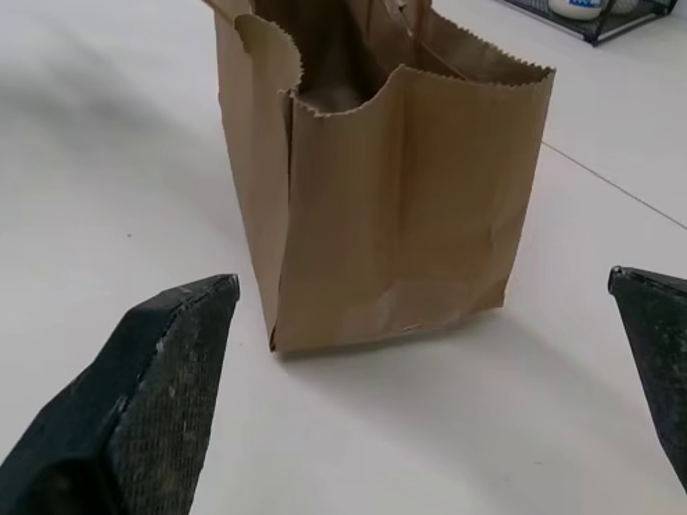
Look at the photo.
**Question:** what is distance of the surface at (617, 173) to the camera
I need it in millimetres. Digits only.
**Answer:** 365

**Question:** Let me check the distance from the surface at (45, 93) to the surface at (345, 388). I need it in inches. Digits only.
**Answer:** 11.3

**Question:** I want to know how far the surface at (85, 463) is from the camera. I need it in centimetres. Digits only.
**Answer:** 5.7

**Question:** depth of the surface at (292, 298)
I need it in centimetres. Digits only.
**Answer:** 20.4

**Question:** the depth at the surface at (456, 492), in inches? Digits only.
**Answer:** 7.8

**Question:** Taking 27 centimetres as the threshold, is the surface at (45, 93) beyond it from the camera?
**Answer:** Yes

